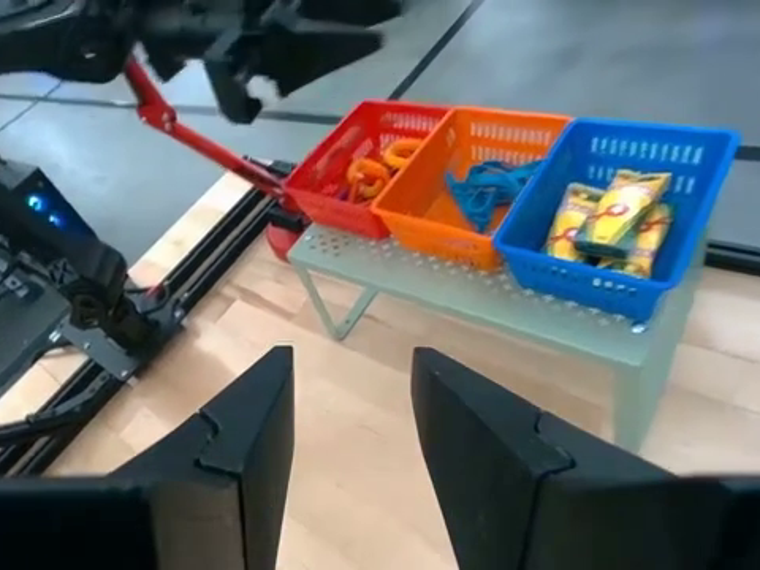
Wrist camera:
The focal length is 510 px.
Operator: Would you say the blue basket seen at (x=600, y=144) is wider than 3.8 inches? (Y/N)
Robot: Y
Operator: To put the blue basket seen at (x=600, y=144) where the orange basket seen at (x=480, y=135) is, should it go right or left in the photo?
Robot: left
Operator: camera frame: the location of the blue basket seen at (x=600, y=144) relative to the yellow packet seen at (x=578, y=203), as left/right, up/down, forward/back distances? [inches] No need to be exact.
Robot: 1 inch right, 2 inches up, 1 inch forward
